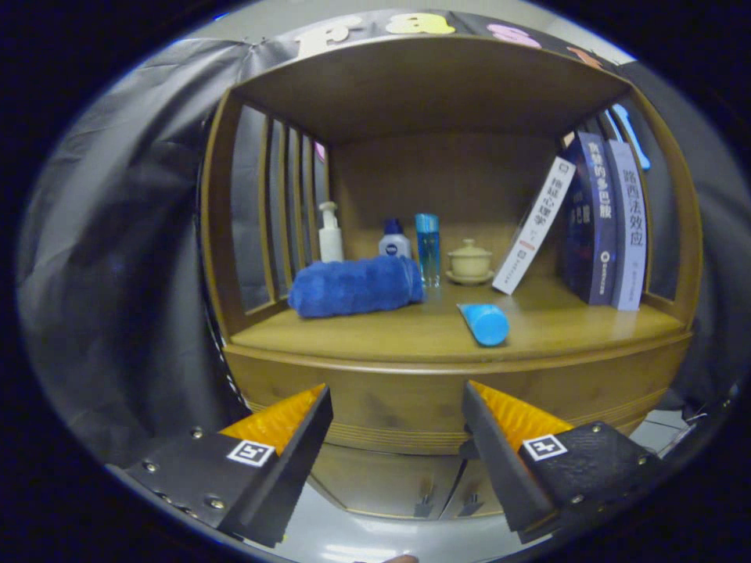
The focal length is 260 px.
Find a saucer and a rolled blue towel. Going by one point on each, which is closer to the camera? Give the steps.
Saucer: pixel (469, 280), depth ≈ 41.1 cm
Rolled blue towel: pixel (354, 285), depth ≈ 29.7 cm
Depths: 29.7 < 41.1
Closer to the camera: rolled blue towel
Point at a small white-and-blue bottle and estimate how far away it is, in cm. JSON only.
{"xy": [395, 239], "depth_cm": 46.8}
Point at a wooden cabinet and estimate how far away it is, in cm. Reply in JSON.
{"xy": [439, 390], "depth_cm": 18.7}
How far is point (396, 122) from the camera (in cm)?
39.4
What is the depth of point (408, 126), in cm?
41.4
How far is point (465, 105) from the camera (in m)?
0.316
